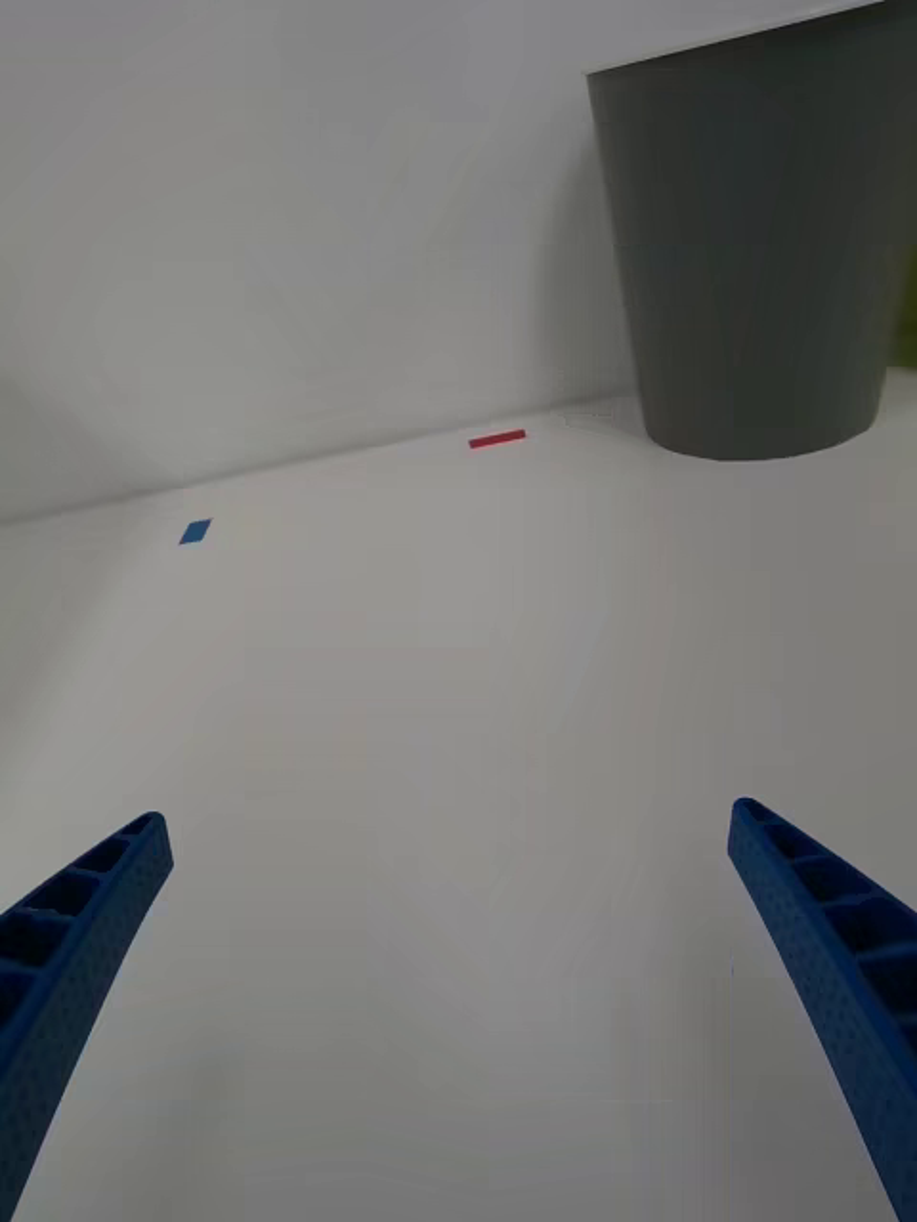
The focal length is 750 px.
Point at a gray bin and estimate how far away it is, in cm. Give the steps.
Pixel: (753, 239)
Edges: (750, 35), (818, 450)
Span in the image = √((818 - 750)² + (450 - 35)²) = 421 px
Real span ≈ 23.0 cm
Distance from the camera = focal length · real span / span in the image = 750 · 23.0 / 421 = 41.0 cm
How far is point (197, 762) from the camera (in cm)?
34.5
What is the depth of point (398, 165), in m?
0.526
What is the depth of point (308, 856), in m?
0.285
